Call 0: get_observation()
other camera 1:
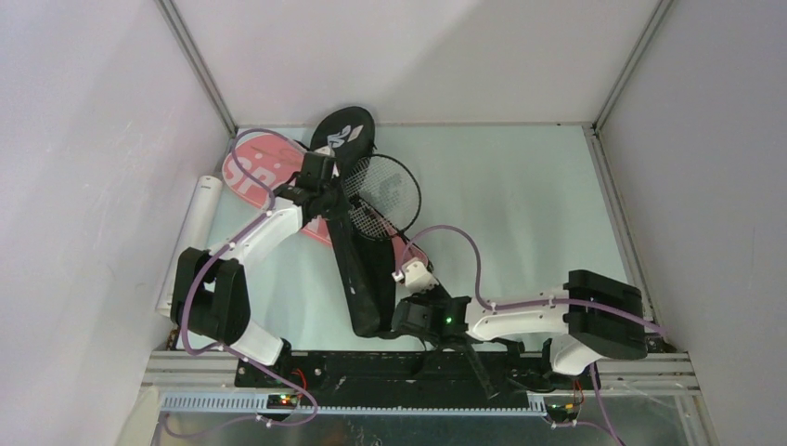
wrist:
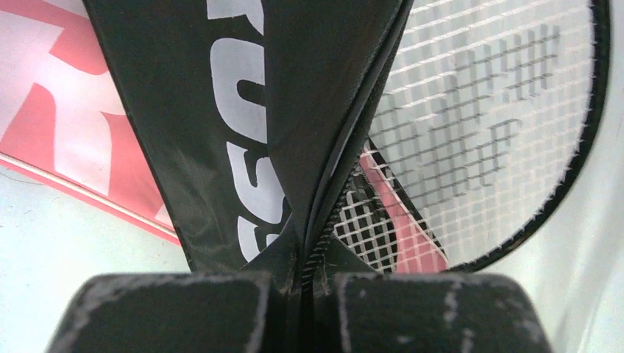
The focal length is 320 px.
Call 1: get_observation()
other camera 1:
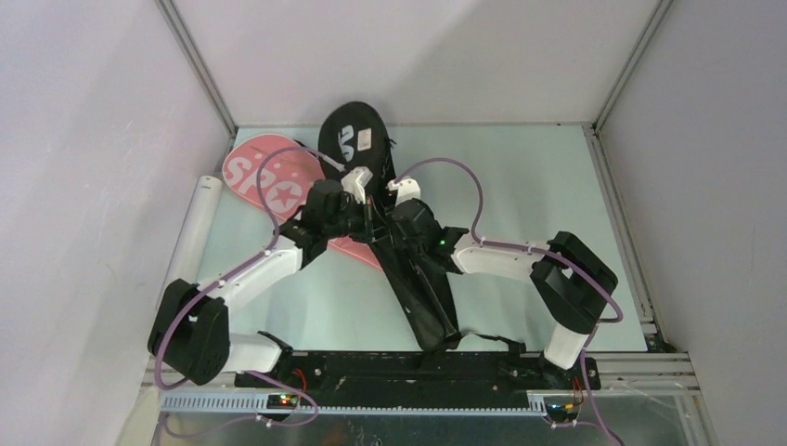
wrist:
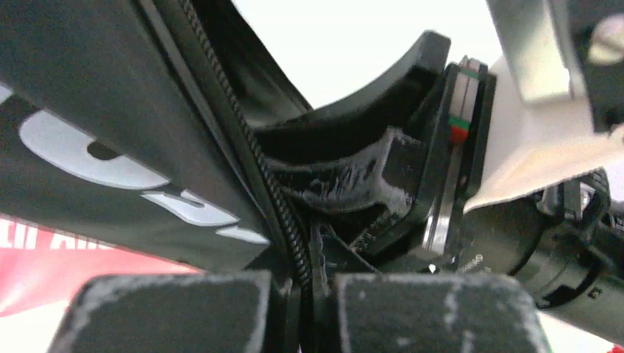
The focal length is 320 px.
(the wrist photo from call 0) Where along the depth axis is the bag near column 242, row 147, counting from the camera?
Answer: 0.208 m
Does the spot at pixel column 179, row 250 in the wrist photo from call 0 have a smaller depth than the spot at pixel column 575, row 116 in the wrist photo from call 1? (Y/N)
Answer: N
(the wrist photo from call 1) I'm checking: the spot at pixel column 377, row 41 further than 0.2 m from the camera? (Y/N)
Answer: Y
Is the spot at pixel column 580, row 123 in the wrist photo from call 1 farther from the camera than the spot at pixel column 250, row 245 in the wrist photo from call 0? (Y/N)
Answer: N
